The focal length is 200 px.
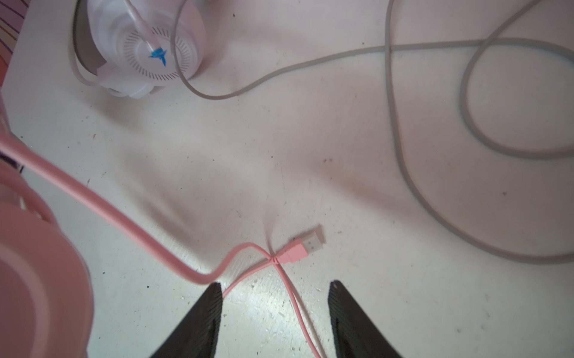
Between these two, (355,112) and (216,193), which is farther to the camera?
(216,193)

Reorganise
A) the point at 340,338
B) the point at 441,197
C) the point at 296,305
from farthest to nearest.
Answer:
the point at 296,305 > the point at 441,197 > the point at 340,338

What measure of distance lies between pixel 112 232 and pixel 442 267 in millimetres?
369

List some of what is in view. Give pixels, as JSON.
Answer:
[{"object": "pink cord", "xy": [124, 226]}]

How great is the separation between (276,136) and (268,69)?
2.76 inches

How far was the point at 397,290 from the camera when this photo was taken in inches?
6.53

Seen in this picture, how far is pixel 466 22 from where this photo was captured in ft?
0.539

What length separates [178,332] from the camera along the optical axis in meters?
0.065

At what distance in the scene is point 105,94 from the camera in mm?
297

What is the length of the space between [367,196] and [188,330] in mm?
161

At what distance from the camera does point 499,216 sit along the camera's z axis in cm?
14.9

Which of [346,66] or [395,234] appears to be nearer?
[395,234]

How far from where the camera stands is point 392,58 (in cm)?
17.9

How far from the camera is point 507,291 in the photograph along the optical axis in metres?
0.145

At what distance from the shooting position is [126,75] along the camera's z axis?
0.682ft

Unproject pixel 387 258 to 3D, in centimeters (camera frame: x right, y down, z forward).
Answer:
(9.5, 6.4, 17.0)

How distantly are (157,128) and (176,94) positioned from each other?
4.8 centimetres

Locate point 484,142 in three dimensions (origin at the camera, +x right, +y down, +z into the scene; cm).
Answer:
(16.1, -2.6, 15.5)
